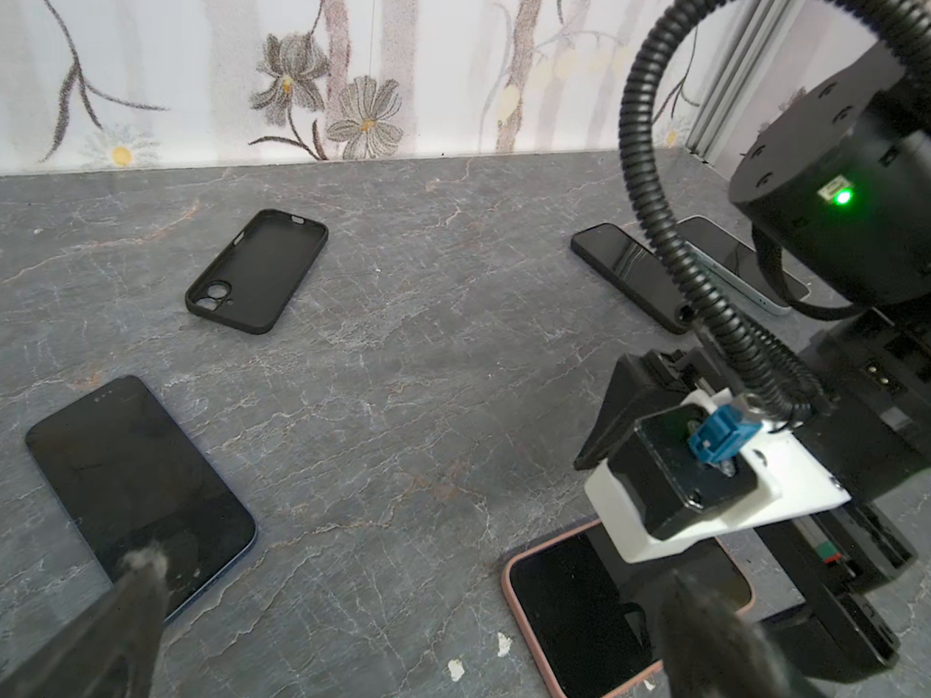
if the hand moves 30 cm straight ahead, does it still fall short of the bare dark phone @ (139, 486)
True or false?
False.
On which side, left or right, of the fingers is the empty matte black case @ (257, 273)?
Left.
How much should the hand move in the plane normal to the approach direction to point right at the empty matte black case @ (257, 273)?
Left by 13.1 cm / down by 8.1 cm.
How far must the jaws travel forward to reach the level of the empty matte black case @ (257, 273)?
Roughly 34.5 cm.
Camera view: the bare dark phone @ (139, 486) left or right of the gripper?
Left.
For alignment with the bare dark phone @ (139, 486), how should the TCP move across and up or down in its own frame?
Left by 15.7 cm / down by 12.8 cm.
